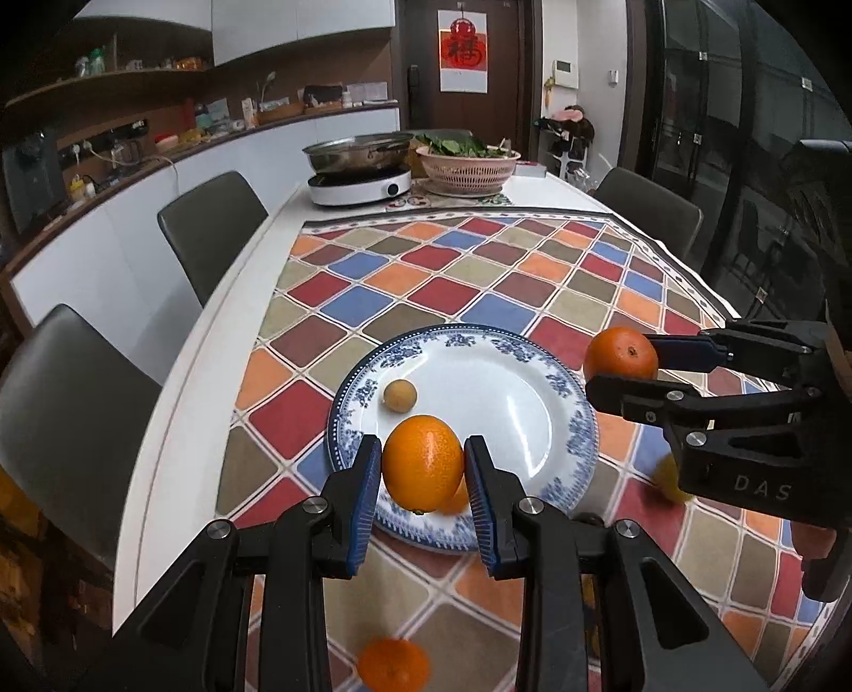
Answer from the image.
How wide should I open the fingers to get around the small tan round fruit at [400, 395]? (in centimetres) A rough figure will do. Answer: Probably around 3 centimeters.
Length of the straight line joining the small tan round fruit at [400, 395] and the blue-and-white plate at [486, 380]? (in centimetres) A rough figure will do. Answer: Somewhere around 8 centimeters.
